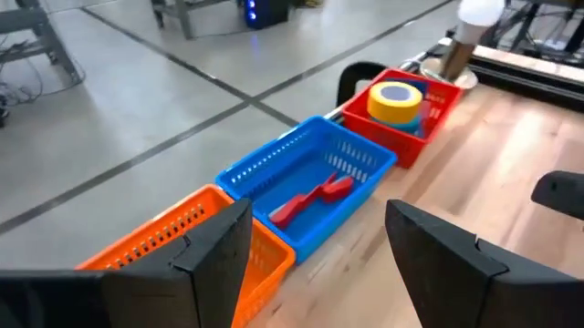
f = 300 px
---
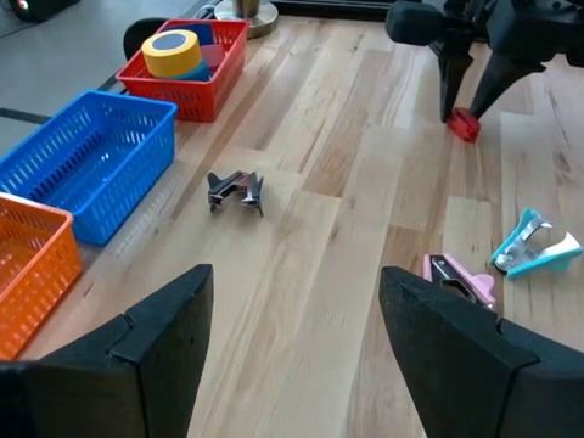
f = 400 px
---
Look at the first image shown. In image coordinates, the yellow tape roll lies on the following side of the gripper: right.
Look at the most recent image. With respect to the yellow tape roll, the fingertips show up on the right side of the frame.
